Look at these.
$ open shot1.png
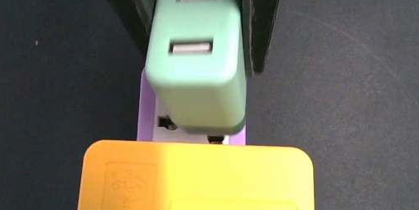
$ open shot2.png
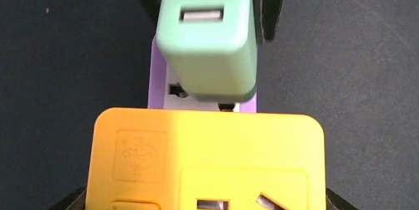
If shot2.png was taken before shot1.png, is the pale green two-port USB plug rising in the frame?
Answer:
No
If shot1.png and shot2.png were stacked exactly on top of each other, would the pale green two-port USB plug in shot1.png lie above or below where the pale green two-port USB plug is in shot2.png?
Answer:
Below
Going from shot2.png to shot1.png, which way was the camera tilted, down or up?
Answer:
Up
